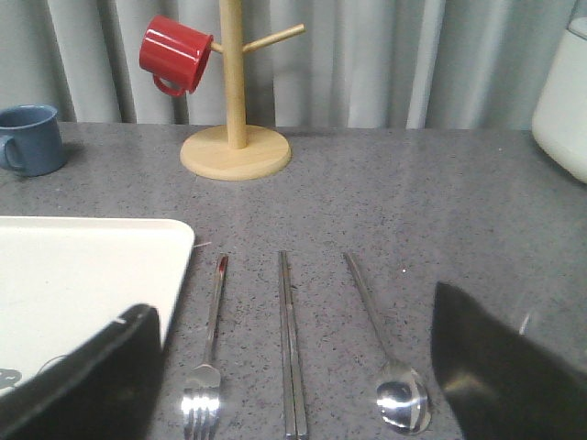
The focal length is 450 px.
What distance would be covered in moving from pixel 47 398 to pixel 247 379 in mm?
270

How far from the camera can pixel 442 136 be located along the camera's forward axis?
68.3cm

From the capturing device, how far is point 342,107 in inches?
27.56

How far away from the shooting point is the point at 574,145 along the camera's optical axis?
53.6cm

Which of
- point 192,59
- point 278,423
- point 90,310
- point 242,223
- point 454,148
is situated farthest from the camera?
point 454,148

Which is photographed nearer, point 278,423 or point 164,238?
point 278,423

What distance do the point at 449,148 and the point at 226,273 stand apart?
398mm

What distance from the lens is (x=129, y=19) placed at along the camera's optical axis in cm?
63.6

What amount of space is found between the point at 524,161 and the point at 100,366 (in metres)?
0.648

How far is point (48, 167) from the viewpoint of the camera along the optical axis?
565mm

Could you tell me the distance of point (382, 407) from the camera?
311 mm

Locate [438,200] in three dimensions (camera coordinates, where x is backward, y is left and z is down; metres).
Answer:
(-0.533, -0.174, -0.011)

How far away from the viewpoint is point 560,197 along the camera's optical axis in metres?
0.543

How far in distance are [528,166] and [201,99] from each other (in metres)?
0.477

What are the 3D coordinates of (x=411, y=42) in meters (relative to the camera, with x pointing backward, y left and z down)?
(-0.654, -0.173, -0.240)

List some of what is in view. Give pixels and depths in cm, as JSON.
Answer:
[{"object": "grey counter", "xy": [413, 201], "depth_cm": 52.9}, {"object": "chopsticks", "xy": [291, 347], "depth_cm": 35.1}, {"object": "fork", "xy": [208, 353], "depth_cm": 34.5}, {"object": "spoon", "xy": [385, 345], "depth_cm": 35.4}]

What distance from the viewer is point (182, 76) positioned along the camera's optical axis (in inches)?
21.14

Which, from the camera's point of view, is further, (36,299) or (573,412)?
(36,299)
